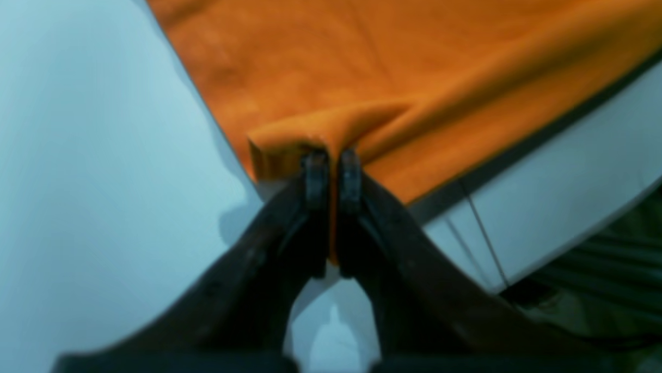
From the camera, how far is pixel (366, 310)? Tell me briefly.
Approximately 17.3 cm.
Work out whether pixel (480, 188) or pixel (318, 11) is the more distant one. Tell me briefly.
Pixel (480, 188).
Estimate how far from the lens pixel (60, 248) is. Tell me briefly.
Close to 15.1 cm.
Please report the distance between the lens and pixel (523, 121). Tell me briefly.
Pixel (523, 121) sits about 15.6 cm away.
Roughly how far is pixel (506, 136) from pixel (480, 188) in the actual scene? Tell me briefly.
It's about 3.7 cm.
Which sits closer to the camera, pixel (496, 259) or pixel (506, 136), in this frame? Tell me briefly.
I'd say pixel (506, 136).
